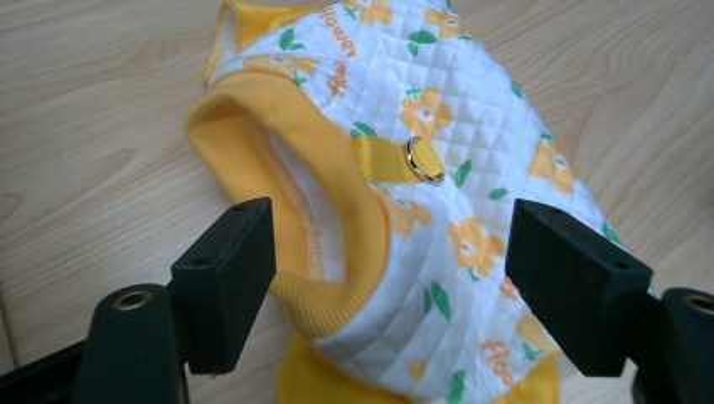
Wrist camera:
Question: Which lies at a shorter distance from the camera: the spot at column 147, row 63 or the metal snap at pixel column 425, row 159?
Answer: The metal snap at pixel column 425, row 159 sits closer.

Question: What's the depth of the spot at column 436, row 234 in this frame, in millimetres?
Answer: 138 mm.

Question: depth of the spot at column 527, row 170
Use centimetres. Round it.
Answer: About 16 cm from the camera.

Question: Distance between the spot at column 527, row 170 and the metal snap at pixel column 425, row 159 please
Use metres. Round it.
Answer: Looks like 0.05 m.

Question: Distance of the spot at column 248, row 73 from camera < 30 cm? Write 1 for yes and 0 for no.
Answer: 1

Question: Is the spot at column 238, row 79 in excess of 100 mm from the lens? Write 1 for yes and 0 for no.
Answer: 1

